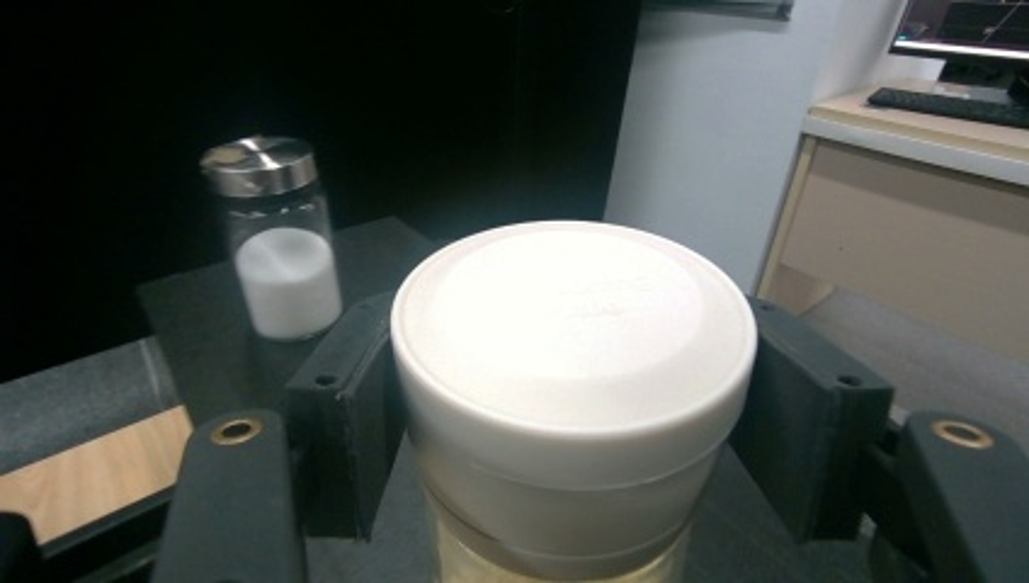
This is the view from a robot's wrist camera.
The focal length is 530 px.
A point one quarter of the way from the white-lidded jar at (x=576, y=334) toward the metal-lidded jar at (x=258, y=168) lies on which side of the white-lidded jar at (x=576, y=334), right or left?

left

If I tell someone standing where the camera is to look right of the white-lidded jar at (x=576, y=334) to find the metal-lidded jar at (x=258, y=168), is that correct advice?

no

